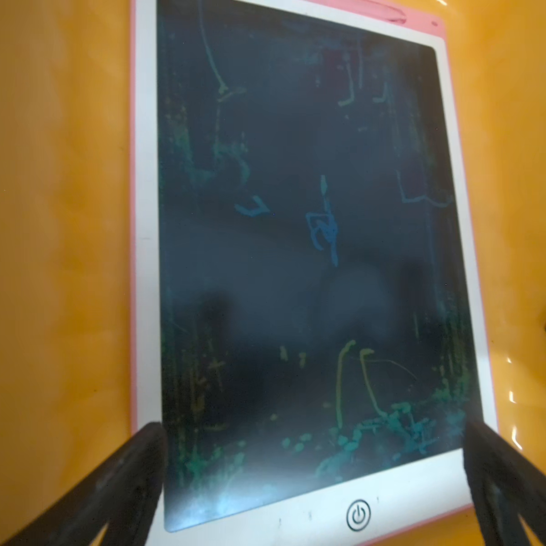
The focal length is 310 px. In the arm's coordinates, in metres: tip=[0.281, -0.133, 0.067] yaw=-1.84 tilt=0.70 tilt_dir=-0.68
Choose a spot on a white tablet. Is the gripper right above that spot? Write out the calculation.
White tablet: pixel (313, 366)
Spot straight below the gripper: (282, 400)
Offset right in the image: about 0.015 m
Offset up in the image: about 0.013 m
Image right, in the arm's axes = (cos(yaw), sin(yaw)) = (cos(-1.84), sin(-1.84)) = (-0.266, -0.964)
Image up, in the arm's axes = (-sin(yaw), cos(yaw)) = (0.964, -0.266)
Move = offset right * image right + offset up * image up = 0.015 * (-0.266, -0.964) + 0.013 * (0.964, -0.266) = (0.009, -0.018) m
Target = tip + move = (0.281, -0.133) + (0.009, -0.018) = (0.290, -0.151) m
Distance to move = sqrt(0.009^2 + (-0.018)^2) = 0.02012 m
Lined up (within 0.02 m)? 0.02012 >= 0.02, so no
